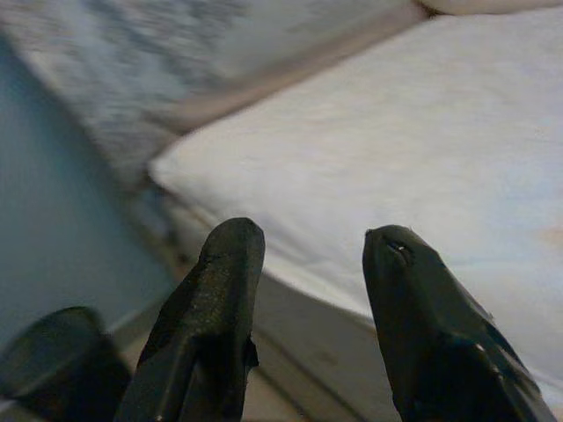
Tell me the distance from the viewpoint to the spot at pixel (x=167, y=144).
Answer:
Roughly 80.3 centimeters from the viewpoint.
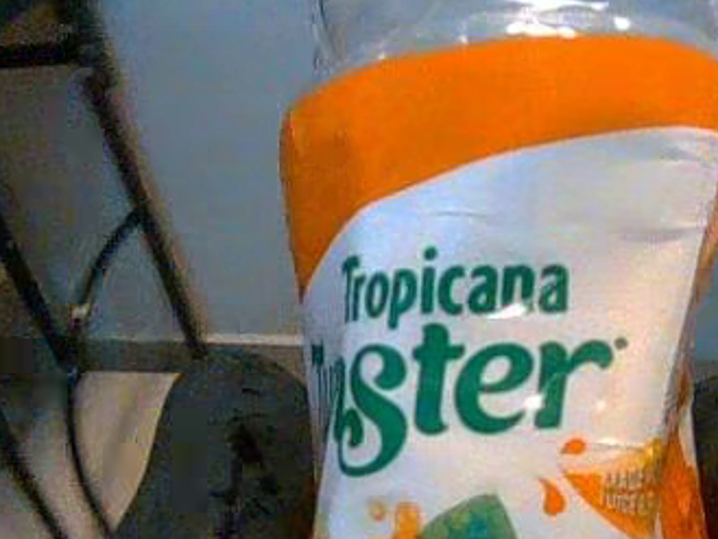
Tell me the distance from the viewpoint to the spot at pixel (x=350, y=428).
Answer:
Roughly 6.6 centimeters from the viewpoint.
